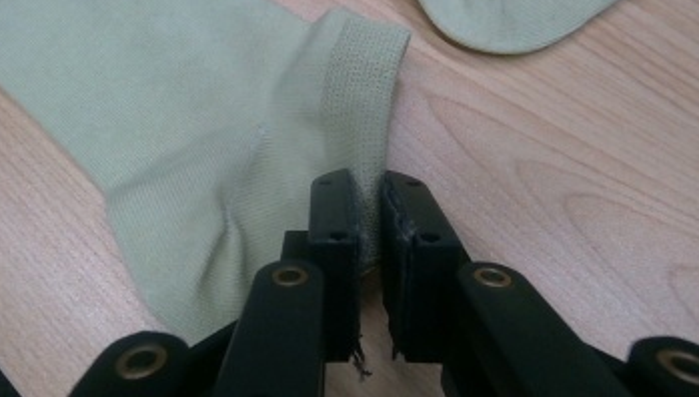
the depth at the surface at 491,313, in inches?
Roughly 2.5 in.

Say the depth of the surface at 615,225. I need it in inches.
It's 4.6 in away.

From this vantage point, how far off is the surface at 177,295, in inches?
About 3.3 in.

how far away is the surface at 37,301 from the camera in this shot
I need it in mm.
That's 104 mm.

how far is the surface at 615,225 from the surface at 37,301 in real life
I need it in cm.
Roughly 15.0 cm.

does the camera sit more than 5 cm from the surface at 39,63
yes

